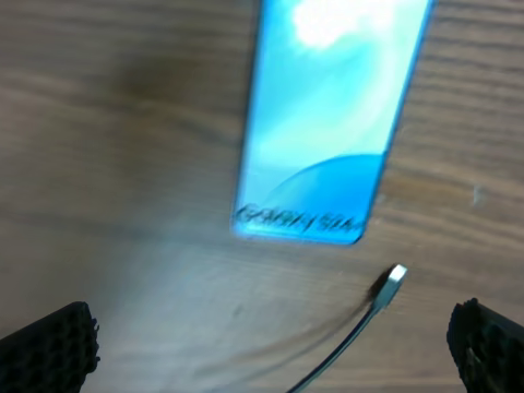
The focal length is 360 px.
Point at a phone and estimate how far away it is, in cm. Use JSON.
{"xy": [335, 52], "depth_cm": 16.1}
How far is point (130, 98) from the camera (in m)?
0.172
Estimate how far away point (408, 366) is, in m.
0.268
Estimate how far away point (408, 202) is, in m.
0.207
